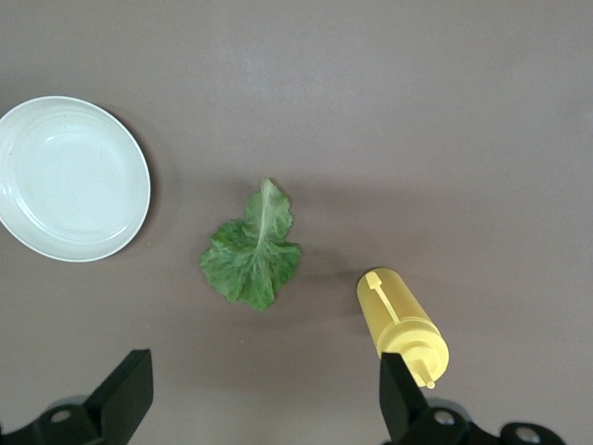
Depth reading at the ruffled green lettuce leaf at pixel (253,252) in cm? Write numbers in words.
Forty-eight centimetres
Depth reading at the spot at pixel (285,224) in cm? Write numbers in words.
Forty-eight centimetres
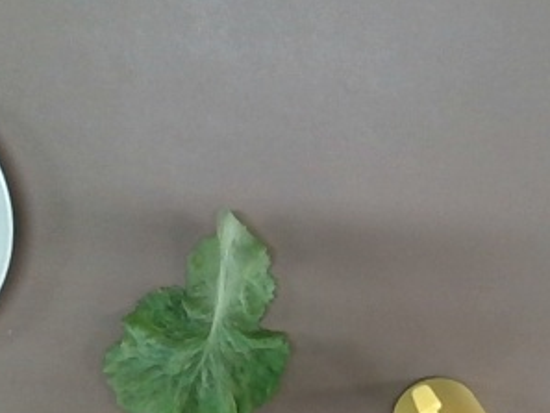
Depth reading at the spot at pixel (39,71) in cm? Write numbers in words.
Forty-seven centimetres
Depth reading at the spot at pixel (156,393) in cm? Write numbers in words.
Forty-eight centimetres
